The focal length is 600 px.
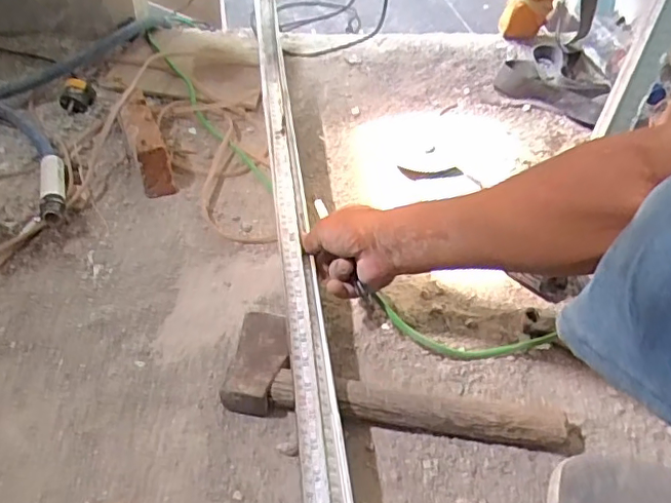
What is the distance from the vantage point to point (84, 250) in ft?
2.143

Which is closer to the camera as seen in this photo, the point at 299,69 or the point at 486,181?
the point at 486,181

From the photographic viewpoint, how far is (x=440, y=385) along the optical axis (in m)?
0.564

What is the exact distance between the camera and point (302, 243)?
61.0 centimetres

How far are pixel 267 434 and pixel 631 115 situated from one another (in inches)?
20.17

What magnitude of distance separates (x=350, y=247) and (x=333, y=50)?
587mm

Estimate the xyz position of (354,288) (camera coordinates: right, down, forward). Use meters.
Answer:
(0.019, 0.037, 0.586)

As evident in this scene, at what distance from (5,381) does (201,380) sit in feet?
0.567

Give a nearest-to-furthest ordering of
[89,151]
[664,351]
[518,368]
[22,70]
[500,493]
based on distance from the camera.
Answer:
[664,351] < [500,493] < [518,368] < [89,151] < [22,70]

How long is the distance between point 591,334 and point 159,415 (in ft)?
1.250

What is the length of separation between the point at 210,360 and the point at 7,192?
0.349m

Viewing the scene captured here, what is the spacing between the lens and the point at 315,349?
0.534 meters

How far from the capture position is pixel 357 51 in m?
1.027

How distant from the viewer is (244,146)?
81.7 centimetres

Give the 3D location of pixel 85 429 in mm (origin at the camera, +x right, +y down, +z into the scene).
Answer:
(-216, 154, 514)

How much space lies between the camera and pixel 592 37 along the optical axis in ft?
3.454

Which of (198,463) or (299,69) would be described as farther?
(299,69)

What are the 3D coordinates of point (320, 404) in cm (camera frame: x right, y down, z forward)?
(-1.2, 12.7, 49.5)

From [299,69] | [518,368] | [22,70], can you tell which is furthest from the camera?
[299,69]

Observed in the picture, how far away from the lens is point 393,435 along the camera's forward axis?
0.534 metres

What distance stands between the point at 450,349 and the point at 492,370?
45 millimetres

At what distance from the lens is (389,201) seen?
778 millimetres
